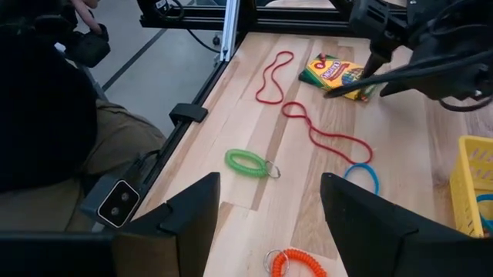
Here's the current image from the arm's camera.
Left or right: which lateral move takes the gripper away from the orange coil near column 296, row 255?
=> left
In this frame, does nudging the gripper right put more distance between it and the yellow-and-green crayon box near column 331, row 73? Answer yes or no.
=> no
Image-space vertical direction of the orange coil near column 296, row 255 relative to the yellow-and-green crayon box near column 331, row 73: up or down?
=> down
